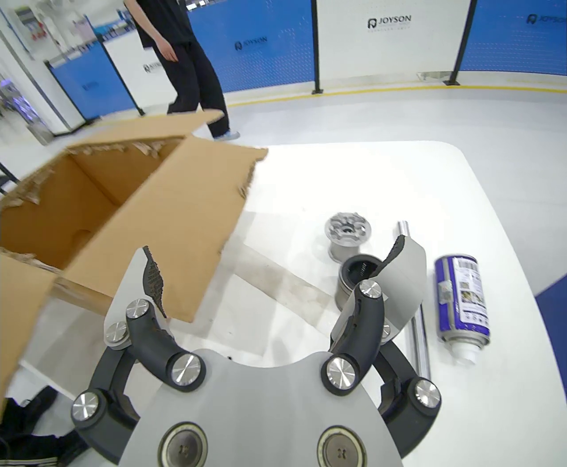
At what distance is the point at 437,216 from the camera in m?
0.319

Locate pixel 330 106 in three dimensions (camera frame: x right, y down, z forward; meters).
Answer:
(0.638, -1.352, 2.197)

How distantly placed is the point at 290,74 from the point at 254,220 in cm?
281.1

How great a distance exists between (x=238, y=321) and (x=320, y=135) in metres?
1.935

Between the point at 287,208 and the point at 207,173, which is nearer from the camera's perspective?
the point at 207,173

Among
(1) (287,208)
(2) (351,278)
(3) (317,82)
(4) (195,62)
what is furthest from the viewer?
(3) (317,82)

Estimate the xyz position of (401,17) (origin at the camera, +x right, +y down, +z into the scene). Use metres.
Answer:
(1.294, -2.107, 1.824)

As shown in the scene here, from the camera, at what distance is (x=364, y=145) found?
48.1cm

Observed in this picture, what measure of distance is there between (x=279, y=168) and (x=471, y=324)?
414 mm

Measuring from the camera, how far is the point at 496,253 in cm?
26.4

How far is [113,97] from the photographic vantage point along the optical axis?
3.204m

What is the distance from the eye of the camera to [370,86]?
2339 millimetres

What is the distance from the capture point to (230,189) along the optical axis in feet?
0.825

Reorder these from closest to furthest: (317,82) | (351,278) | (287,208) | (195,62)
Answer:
(351,278)
(287,208)
(195,62)
(317,82)

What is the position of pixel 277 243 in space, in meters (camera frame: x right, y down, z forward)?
(0.010, 0.018, 0.353)

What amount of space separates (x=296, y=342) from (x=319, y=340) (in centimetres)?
2.7

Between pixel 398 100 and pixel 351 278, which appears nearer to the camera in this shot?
pixel 351 278

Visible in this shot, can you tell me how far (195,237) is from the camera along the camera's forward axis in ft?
0.713

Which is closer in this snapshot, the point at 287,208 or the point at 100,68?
the point at 287,208

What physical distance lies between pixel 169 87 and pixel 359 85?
253.1 centimetres

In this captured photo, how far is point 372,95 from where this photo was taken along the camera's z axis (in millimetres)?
2189

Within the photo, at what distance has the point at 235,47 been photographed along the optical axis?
2.382m

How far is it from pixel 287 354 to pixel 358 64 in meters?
2.983
